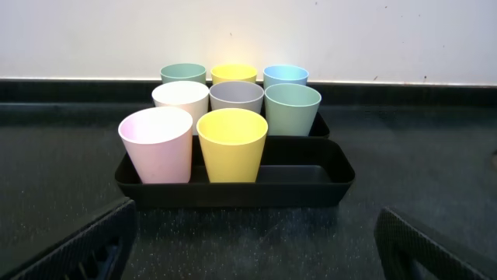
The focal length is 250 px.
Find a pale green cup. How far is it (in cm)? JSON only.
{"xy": [285, 96], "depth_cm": 36.6}
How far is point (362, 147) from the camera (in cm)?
38.8
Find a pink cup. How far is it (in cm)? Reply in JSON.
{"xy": [154, 129], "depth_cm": 29.3}
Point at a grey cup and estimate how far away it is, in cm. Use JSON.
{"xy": [238, 94], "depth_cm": 37.6}
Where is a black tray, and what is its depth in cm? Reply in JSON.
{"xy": [306, 176], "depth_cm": 32.8}
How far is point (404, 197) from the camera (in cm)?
30.5
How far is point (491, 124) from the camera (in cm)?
46.3
